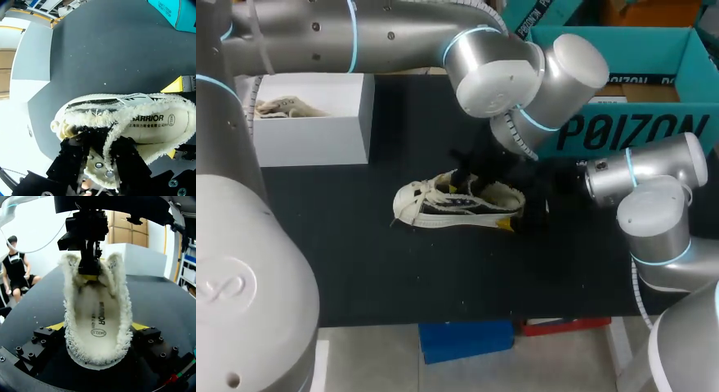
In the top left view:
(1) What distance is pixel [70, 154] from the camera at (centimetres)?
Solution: 6 cm
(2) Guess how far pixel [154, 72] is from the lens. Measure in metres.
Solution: 0.12 m
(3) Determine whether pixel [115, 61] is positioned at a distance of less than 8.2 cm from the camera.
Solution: no
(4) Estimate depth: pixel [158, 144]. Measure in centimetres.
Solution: 9 cm
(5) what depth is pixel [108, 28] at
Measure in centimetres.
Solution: 15 cm
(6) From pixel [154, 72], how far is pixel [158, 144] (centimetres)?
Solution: 11 cm
